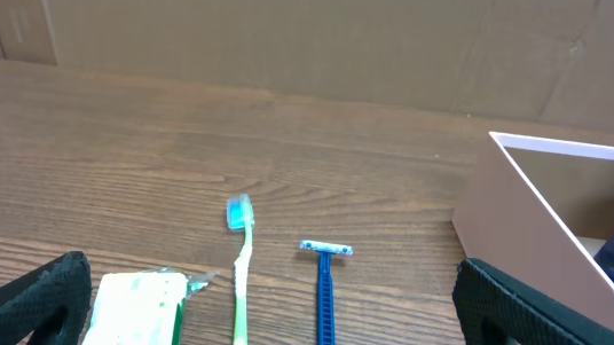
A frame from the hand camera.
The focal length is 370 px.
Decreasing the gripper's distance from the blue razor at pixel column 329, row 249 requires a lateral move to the right.
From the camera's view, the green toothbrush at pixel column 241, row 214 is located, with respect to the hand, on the left.
